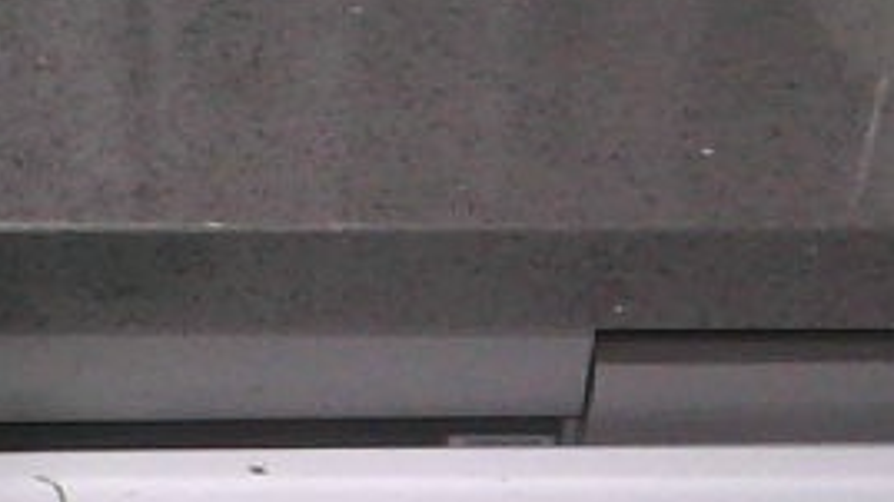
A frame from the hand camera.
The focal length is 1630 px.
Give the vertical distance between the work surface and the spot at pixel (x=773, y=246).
0.085m
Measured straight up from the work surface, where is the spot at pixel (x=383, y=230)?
0.092m
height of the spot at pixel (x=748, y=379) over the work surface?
0.023m
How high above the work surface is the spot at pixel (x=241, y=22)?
0.092m
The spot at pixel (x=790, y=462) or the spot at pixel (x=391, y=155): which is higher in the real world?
the spot at pixel (x=391, y=155)
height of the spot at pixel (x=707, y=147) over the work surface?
0.092m
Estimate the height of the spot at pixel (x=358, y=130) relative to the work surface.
0.092m
